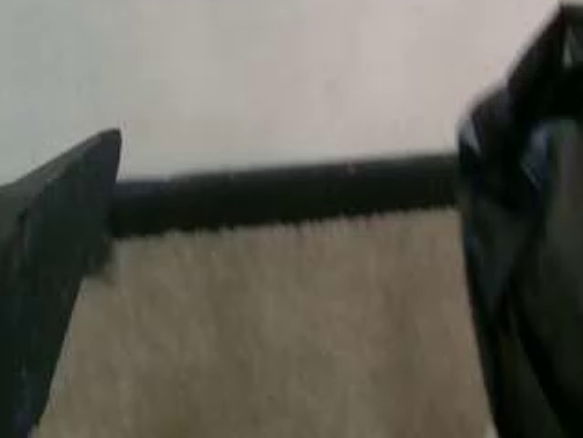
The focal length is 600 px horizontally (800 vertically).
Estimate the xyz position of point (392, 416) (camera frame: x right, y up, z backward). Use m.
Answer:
(0.079, -0.114, -0.469)

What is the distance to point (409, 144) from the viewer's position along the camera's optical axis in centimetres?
52.6

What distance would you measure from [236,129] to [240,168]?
3.4cm

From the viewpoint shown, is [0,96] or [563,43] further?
[0,96]

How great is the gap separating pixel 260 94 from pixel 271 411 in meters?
0.18

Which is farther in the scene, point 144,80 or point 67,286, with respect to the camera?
point 144,80

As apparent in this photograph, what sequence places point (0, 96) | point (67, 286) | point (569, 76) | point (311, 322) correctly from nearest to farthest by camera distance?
point (67, 286), point (569, 76), point (0, 96), point (311, 322)

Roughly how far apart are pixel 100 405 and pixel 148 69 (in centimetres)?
18.8

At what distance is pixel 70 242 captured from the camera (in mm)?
107

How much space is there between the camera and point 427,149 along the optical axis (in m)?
0.54

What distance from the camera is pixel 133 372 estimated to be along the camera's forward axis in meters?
0.46

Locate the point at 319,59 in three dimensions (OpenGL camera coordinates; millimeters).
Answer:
(22, 91, -450)

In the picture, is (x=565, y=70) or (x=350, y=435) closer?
(x=565, y=70)

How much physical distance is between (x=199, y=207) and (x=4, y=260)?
1.408ft

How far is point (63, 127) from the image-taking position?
445 mm

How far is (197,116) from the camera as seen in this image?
0.46 meters

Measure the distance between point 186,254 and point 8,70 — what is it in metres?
0.18

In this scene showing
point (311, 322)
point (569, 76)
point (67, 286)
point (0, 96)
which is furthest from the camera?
point (311, 322)

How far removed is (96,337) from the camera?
471 mm

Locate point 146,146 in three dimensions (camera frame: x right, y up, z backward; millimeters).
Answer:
(-114, 43, -469)

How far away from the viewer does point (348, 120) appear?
1.618 ft

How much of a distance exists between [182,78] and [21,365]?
35.9 centimetres

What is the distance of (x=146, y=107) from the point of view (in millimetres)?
447
